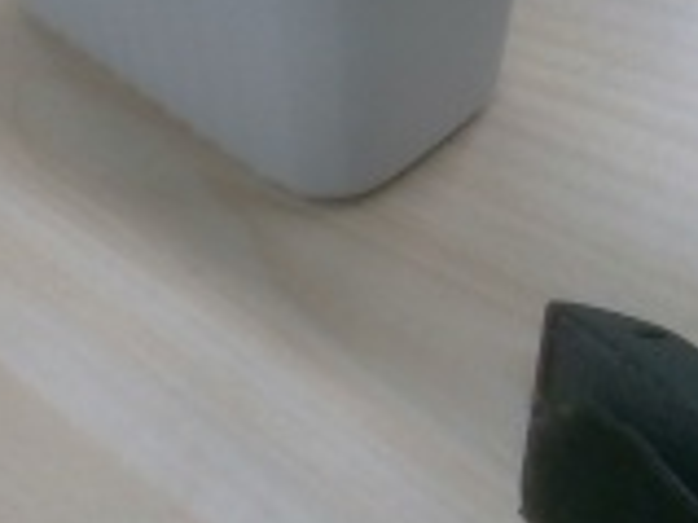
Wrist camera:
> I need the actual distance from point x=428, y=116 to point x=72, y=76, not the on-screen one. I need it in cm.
About 10.4 cm apart.
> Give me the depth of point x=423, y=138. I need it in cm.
Somewhere near 22.7 cm.
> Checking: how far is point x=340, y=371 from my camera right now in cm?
Estimated at 20.5 cm.
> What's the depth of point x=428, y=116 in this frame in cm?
The depth is 22.2 cm.
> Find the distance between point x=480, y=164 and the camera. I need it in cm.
24.1 cm or so.
